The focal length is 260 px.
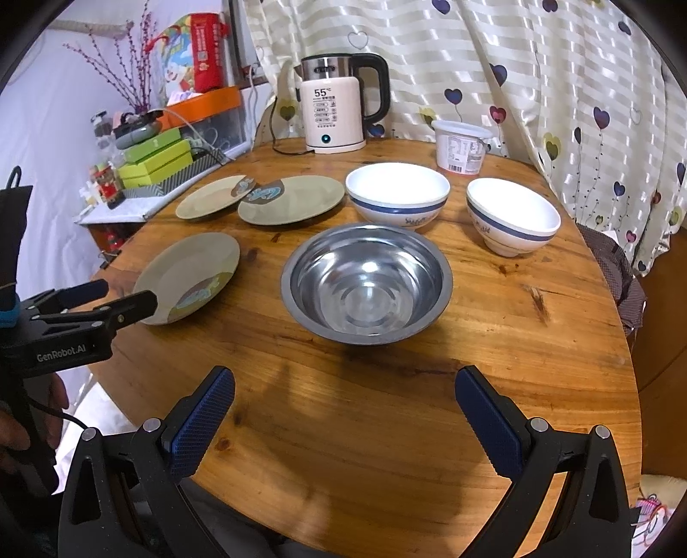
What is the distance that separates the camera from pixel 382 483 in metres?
0.126

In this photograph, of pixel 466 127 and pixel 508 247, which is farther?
pixel 466 127

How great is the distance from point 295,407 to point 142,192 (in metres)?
0.731

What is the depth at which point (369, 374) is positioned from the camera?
0.589ft

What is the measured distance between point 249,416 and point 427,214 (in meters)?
0.233

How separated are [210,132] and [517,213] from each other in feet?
2.693

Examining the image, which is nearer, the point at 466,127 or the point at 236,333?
the point at 236,333

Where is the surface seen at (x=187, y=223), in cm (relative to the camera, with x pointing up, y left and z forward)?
(11.2, 25.7, 37.1)

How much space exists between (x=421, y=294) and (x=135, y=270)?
1.258ft

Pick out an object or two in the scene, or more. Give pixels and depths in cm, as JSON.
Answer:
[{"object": "steel bowl", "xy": [365, 279], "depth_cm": 23.7}]

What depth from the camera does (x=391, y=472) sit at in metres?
0.130

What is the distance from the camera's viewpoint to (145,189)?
518mm

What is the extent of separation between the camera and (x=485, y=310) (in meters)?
0.207

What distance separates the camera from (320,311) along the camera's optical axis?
207mm

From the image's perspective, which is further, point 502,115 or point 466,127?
point 502,115

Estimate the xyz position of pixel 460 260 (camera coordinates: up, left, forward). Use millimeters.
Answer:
(32, -123, 254)

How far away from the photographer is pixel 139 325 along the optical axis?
0.748 ft

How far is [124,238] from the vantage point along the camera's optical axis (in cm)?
82.3
